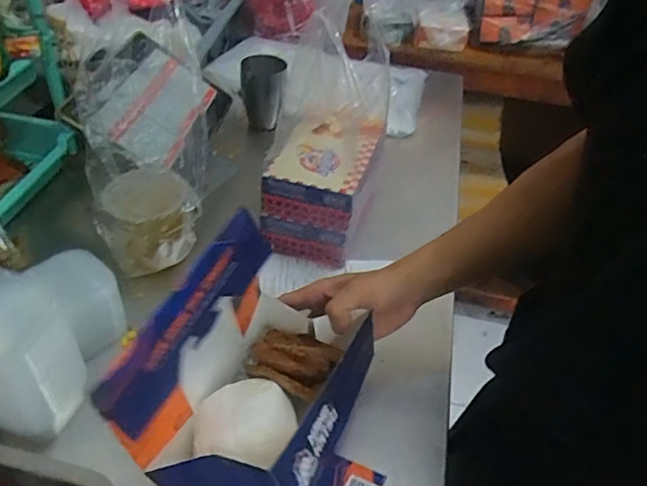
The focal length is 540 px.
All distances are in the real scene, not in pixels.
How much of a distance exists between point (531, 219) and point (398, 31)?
89.8 centimetres

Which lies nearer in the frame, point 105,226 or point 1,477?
point 1,477

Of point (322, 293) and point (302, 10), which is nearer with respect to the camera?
point (322, 293)

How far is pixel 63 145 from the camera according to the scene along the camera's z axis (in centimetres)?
74.3

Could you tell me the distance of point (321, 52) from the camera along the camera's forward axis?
1.16 metres

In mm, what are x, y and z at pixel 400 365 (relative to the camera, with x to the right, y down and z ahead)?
(81, 129, 565)

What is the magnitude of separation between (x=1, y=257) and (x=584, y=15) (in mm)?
1260

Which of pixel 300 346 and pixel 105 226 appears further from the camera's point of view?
pixel 105 226

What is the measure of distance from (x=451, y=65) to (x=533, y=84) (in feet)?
0.67

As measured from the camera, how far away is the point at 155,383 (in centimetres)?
34.0

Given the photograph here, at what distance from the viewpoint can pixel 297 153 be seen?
63.7 cm

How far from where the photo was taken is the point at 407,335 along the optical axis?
573mm

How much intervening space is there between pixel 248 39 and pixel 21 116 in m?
0.49

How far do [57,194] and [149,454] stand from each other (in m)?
0.53

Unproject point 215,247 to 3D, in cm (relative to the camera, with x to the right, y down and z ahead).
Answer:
(-7.7, 0.3, 38.1)

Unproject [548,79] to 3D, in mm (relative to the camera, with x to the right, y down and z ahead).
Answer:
(533, -387, 1268)

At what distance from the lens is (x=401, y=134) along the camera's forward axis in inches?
36.43

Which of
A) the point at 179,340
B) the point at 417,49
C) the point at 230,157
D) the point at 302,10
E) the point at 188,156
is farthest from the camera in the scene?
the point at 417,49

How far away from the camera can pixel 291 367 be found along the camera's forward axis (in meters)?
0.43

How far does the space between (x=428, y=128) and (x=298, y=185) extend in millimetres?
434

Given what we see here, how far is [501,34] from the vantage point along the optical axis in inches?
49.26

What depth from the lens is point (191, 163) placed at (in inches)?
29.11

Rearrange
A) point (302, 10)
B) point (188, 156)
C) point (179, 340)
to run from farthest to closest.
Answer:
point (302, 10) → point (188, 156) → point (179, 340)
